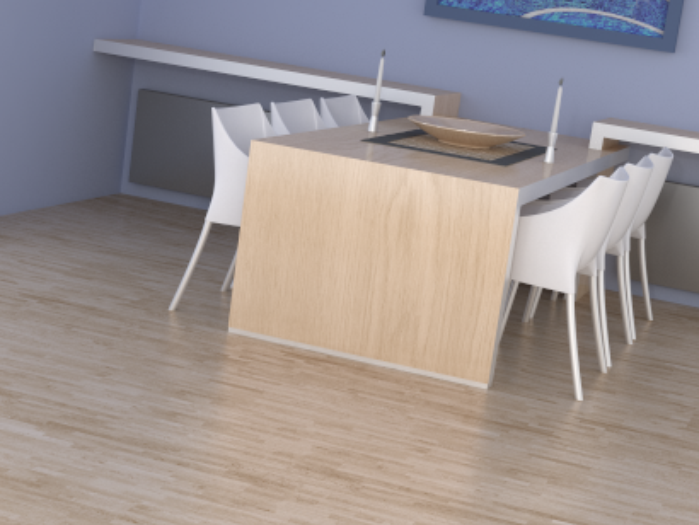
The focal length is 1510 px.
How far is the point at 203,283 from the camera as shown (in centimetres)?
635

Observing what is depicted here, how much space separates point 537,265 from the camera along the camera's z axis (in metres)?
5.33

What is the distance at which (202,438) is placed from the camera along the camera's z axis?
14.2 feet

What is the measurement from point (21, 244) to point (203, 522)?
3188 millimetres

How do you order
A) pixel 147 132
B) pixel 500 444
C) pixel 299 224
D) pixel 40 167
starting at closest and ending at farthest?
pixel 500 444 → pixel 299 224 → pixel 40 167 → pixel 147 132

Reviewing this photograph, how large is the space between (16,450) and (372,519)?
0.97 meters

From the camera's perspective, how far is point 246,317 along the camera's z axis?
5.57 metres

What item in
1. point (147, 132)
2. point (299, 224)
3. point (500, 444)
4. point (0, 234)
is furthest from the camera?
point (147, 132)

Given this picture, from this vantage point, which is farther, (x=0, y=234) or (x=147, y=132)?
(x=147, y=132)

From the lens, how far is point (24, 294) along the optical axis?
5752 millimetres

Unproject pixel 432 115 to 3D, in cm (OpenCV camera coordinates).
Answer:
(39, -70, 717)

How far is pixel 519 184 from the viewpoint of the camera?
525cm

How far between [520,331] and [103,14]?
2913 millimetres

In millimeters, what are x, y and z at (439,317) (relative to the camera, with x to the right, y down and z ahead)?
(316, 195, 5315)

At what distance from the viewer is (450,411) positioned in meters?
4.96

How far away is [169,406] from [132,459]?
0.52 meters

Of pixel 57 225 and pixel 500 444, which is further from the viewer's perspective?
pixel 57 225

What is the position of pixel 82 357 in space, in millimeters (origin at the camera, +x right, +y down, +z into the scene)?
(-879, 312, 5008)

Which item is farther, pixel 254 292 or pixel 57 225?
pixel 57 225

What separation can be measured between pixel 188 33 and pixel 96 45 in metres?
0.55

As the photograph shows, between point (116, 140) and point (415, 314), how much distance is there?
3.28 m

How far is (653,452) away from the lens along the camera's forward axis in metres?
4.81

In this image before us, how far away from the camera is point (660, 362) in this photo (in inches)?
239
